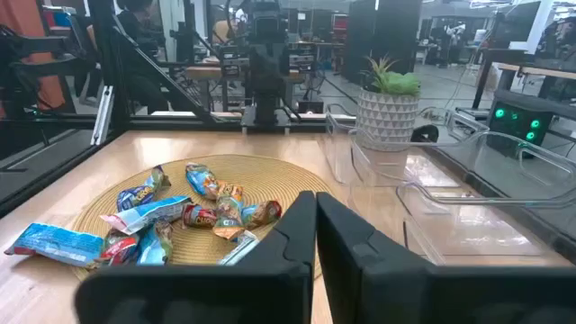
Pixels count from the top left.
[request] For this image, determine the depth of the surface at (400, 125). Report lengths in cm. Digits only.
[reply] 63.3
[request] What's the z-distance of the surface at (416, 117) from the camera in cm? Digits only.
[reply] 65.5
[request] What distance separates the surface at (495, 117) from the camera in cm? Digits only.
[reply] 335.9
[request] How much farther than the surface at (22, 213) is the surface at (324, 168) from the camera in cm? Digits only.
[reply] 16.5
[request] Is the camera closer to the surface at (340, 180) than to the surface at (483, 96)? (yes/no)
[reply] Yes.
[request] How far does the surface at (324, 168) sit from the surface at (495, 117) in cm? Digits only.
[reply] 369.2
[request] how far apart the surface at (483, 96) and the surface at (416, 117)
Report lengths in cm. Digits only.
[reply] 465.5
